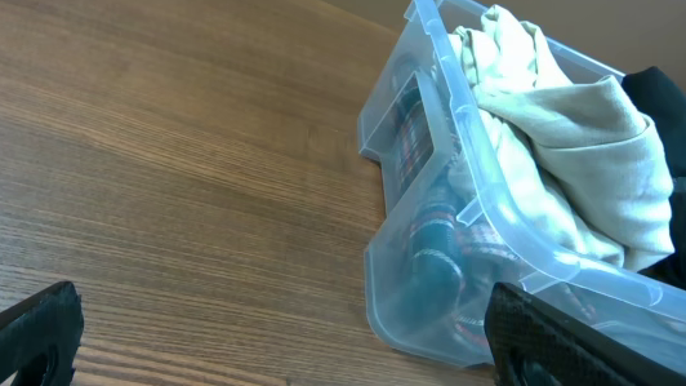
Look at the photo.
> How far must you still advance to be level with the black garment at x=660, y=100? Use a full sentence.
Measured along the approach axis, the fingertips are short of the black garment at x=660, y=100 by 24.1 centimeters.
> State the lateral offset of the black garment at x=660, y=100 with respect to the gripper tips. Use a full sentence.
Relative to the jaws, the side-to-side position of the black garment at x=660, y=100 is 29.3 centimeters to the right.
